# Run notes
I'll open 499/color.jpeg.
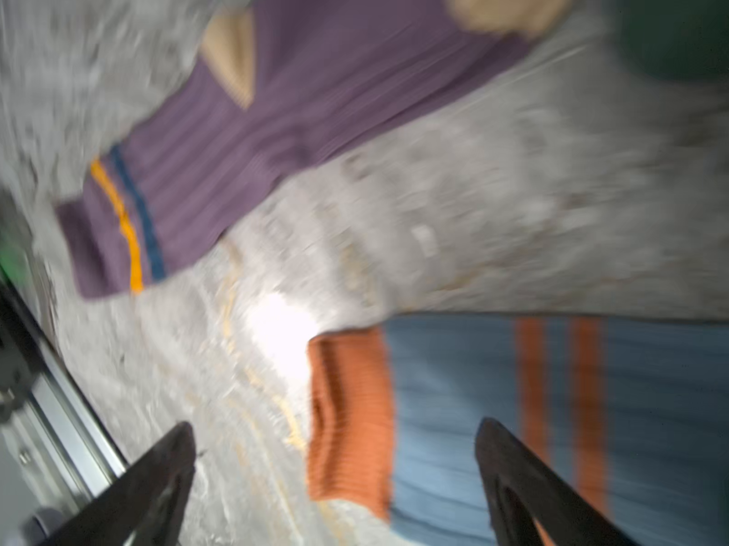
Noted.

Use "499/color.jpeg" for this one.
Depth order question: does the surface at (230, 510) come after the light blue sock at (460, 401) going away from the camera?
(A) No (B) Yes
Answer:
B
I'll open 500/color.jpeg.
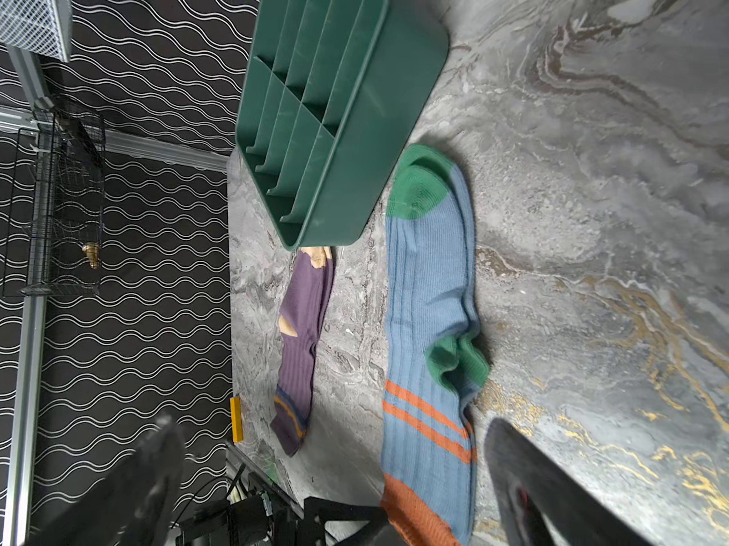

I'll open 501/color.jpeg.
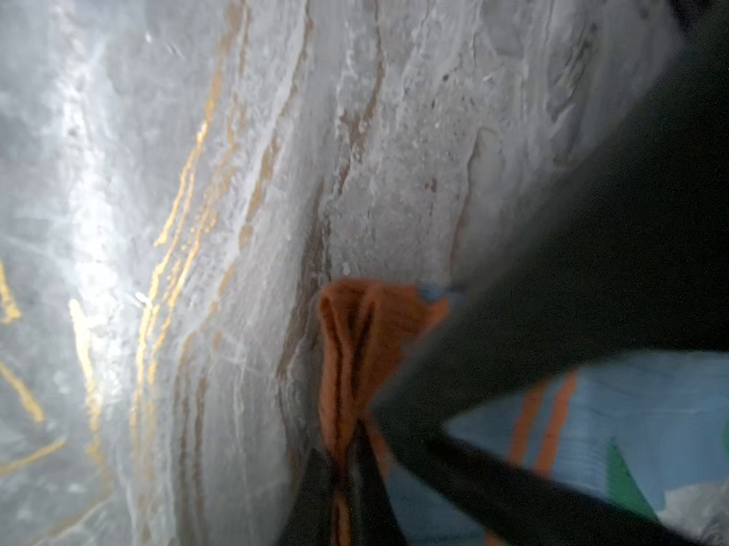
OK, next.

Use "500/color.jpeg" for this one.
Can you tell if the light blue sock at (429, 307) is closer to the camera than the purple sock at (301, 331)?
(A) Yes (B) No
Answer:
A
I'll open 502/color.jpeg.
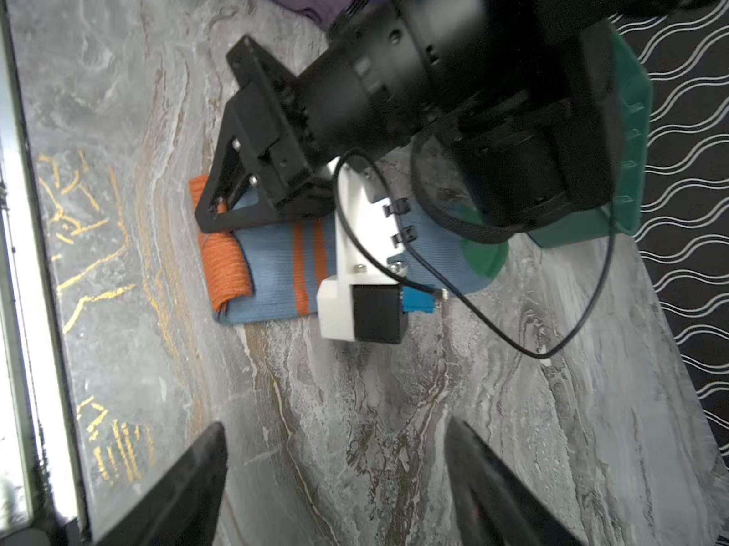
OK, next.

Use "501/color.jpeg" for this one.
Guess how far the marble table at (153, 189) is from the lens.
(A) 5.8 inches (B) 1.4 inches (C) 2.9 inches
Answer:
C
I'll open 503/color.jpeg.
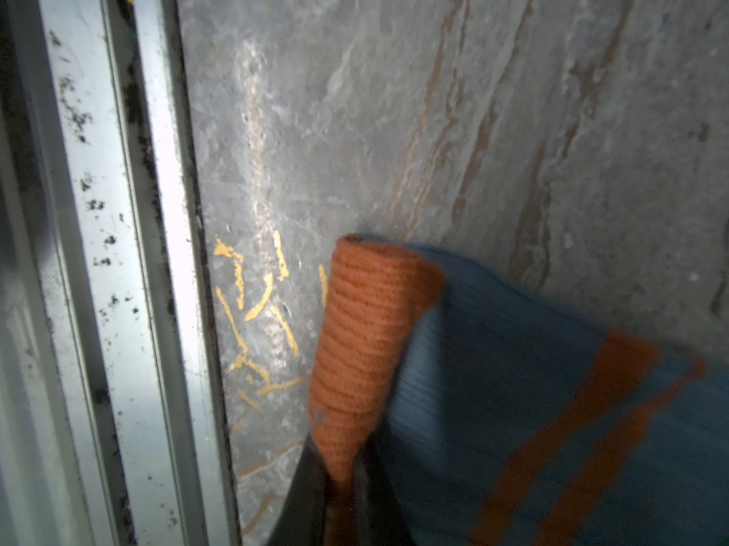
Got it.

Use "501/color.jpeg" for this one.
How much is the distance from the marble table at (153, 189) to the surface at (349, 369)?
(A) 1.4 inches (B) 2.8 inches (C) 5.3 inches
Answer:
B
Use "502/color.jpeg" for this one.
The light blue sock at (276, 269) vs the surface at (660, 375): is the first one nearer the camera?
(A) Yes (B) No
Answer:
A
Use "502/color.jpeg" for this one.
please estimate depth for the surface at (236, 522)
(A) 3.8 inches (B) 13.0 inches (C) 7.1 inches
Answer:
C
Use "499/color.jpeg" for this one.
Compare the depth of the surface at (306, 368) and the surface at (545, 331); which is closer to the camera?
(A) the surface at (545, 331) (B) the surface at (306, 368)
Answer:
A
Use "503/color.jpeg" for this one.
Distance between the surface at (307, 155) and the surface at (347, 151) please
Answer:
0.5 inches
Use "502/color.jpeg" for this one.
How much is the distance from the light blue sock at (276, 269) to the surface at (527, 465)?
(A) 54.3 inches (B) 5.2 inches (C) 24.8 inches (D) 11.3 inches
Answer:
D
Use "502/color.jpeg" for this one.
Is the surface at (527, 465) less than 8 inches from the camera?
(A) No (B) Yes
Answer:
A
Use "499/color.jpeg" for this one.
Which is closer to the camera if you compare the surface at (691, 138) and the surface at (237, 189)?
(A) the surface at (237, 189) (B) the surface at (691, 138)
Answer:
B
